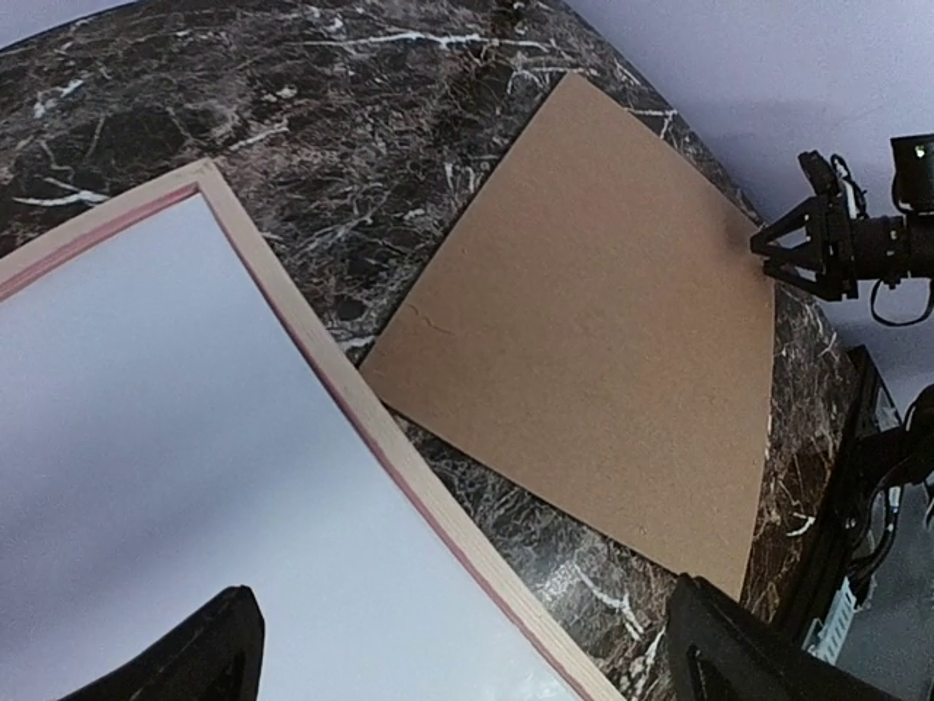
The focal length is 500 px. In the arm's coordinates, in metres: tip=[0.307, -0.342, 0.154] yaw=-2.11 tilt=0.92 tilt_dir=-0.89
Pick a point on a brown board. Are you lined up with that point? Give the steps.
Brown board: at (581, 336)
Going straight down, the gripper lands at: (341, 588)
Error right in the picture ≈ 0.146 m
Error up in the picture ≈ 0.151 m
Picture right, in the arm's axes = (cos(yaw), sin(yaw)) = (cos(-2.11), sin(-2.11)) = (-0.513, -0.858)
Picture up, in the arm's axes = (-sin(yaw), cos(yaw)) = (0.858, -0.513)
Move = error right × picture right + error up × picture up = 0.146 × (-0.513, -0.858) + 0.151 × (0.858, -0.513) = (0.055, -0.203) m
Target = tip + move = (0.307, -0.342) + (0.055, -0.203) = (0.362, -0.545) m
Length of the move = √(0.055² + (-0.203)²) = 0.210 m
Lined up (within 0.02 m)? 0.210 ≥ 0.02, so no
